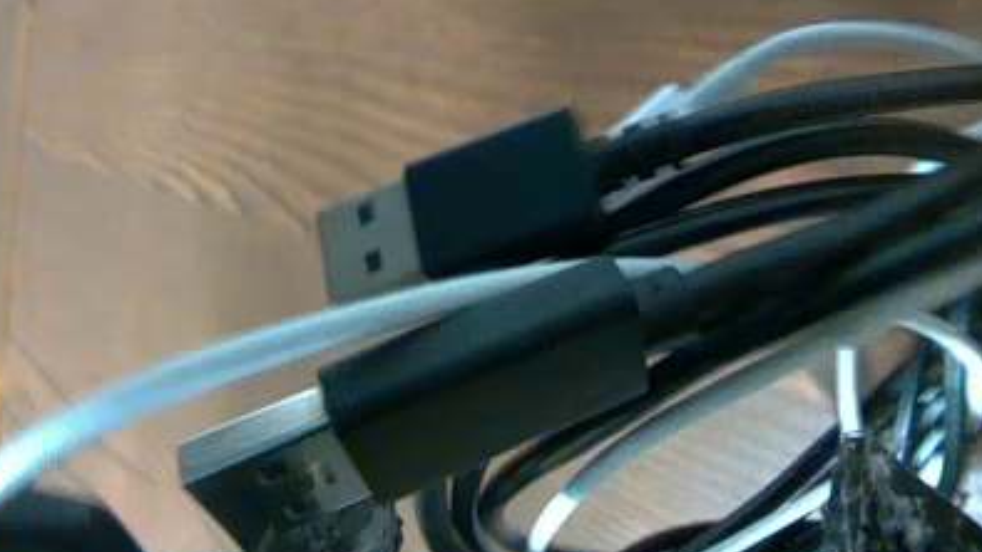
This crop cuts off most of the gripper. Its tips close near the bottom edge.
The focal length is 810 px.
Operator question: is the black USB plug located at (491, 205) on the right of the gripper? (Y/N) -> N
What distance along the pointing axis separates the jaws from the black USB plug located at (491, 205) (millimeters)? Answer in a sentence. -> In the pointing direction, the distance still to close between the jaws and the black USB plug located at (491, 205) is 13 mm.
